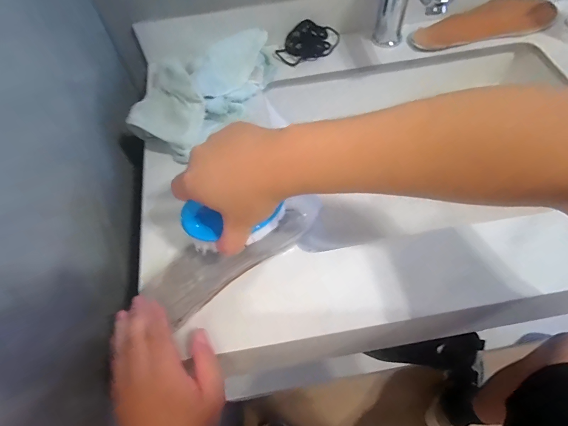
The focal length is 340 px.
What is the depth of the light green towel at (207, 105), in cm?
48.5
